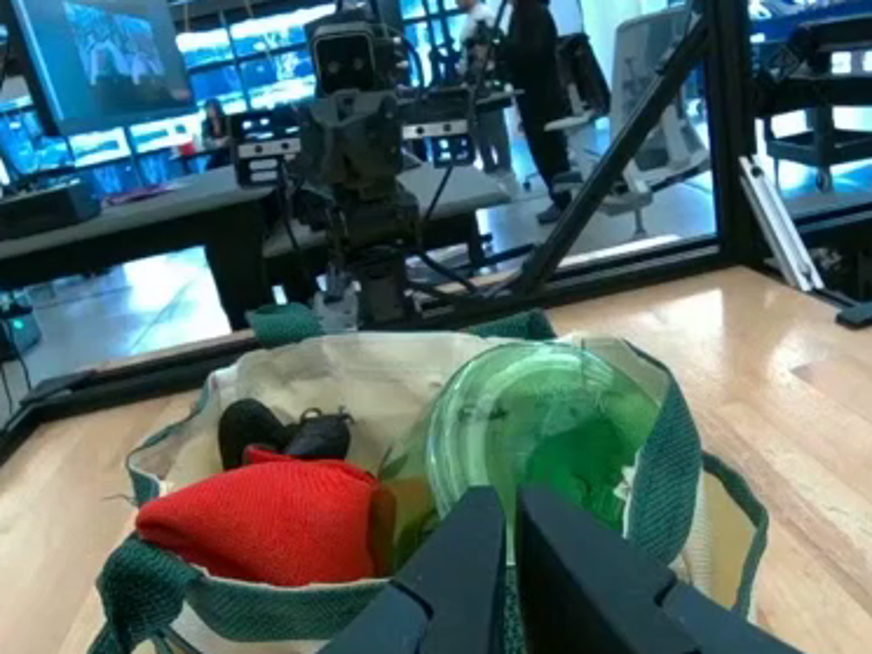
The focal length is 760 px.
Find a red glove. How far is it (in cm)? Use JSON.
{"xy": [266, 523], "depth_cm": 19.2}
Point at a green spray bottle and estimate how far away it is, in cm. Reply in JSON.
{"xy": [545, 427], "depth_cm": 18.2}
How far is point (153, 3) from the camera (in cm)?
140.6
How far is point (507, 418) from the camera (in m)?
0.182
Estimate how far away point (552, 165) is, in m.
4.080
